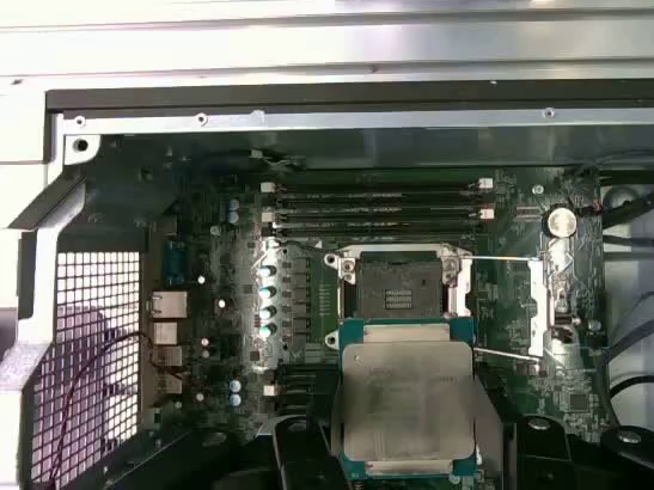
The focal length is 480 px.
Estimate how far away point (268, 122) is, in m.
0.189
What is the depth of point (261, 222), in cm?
33.4
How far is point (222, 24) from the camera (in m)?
0.371
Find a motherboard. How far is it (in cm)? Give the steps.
Pixel: (275, 257)
Edges: (153, 304), (604, 304)
Apparent span = 604 − 153 = 451 px
Real span ≈ 29.9 cm
Depth = focal length × real span ÷ apparent span = 480 × 29.9 ÷ 451 = 31.8 cm
